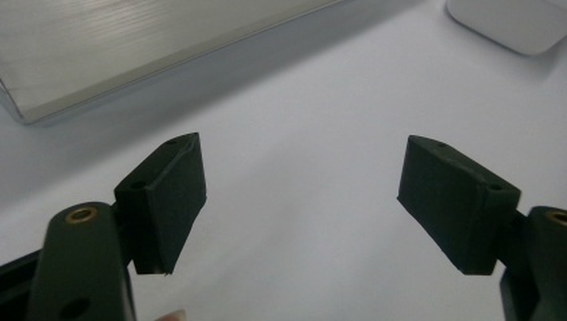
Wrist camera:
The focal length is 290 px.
Query: How far into the scene is point (213,30), counting from the camera in centimeters?
Result: 22.6 cm
Query: From the camera, how far is point (445,297) in centimeters?
Result: 17.6 cm
Query: What's the camera's distance to point (79,133) in centimeters?
Result: 18.1 cm
Query: Of the two, point (19,115) and point (480,254), which one is farther back?
Result: point (19,115)
